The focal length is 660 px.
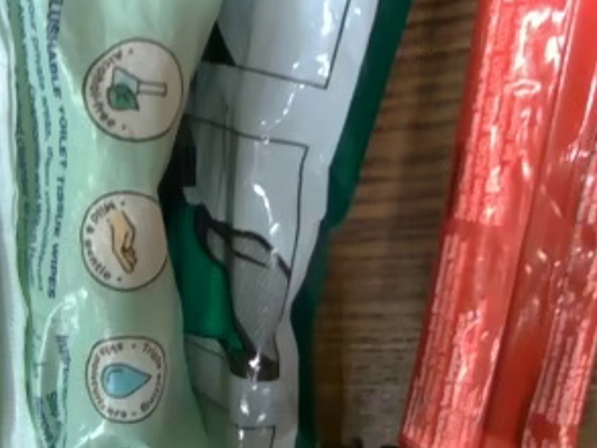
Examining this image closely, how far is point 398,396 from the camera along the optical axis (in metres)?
0.120

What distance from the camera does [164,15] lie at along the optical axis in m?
0.086

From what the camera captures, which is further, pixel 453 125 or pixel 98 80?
pixel 453 125

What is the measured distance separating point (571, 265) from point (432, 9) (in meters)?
0.045

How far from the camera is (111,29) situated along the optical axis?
8.5cm

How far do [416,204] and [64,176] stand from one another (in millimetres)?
55

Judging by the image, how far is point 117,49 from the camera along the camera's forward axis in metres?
0.085

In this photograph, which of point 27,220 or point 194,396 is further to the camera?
point 194,396

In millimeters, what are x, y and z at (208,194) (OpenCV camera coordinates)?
(-13, -4, 103)

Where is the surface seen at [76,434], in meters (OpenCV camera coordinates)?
(-0.030, 0.029, 0.092)

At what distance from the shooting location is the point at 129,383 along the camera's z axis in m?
0.089

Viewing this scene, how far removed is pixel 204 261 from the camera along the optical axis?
4.10 inches

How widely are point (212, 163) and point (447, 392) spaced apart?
5.0cm

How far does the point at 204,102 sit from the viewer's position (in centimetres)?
10.2

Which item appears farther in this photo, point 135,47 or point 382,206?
point 382,206

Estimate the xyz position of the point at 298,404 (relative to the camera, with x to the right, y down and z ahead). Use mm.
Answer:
(0, 30, 110)

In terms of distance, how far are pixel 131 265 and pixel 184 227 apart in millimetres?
20

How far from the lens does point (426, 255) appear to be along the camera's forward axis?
0.112 metres

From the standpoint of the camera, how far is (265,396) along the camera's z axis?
10.6cm
